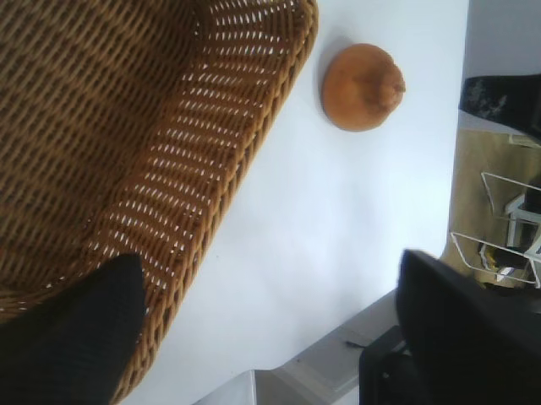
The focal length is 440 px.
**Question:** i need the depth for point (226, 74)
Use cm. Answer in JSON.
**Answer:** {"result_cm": 30.0}

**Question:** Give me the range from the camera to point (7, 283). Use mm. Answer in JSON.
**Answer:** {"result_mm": 264}

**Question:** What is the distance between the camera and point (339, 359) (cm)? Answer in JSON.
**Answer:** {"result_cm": 50.8}

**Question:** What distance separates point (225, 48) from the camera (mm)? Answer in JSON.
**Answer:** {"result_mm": 308}

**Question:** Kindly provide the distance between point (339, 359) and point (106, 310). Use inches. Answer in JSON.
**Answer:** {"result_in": 18.0}

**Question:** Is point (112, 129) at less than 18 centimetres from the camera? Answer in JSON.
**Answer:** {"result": false}

